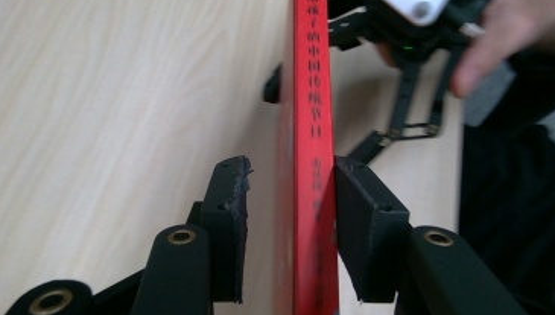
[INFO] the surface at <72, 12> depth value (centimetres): 32
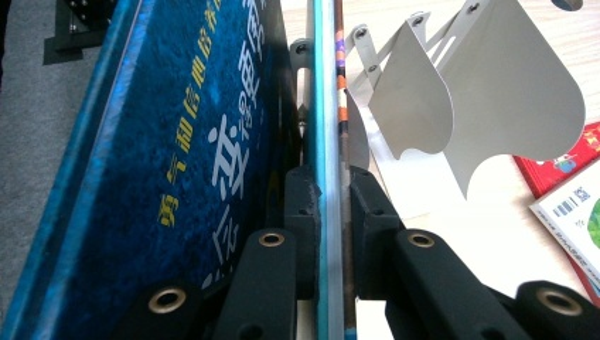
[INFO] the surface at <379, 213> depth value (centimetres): 8
